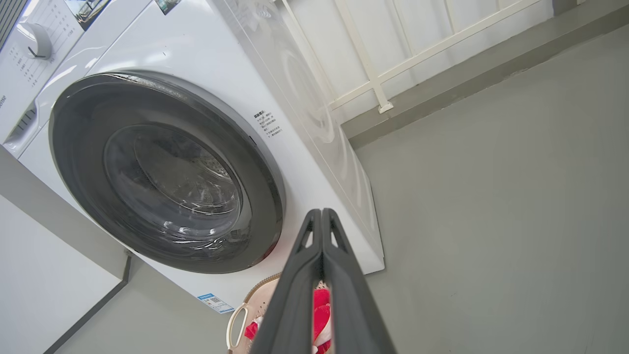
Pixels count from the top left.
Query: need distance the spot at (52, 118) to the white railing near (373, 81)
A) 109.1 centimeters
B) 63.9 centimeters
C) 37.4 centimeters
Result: A
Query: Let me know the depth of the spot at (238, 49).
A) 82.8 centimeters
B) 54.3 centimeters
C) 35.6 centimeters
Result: C
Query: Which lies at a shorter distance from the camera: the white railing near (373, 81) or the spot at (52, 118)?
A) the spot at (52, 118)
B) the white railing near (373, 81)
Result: A
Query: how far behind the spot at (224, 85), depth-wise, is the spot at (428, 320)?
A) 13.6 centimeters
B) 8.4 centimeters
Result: B
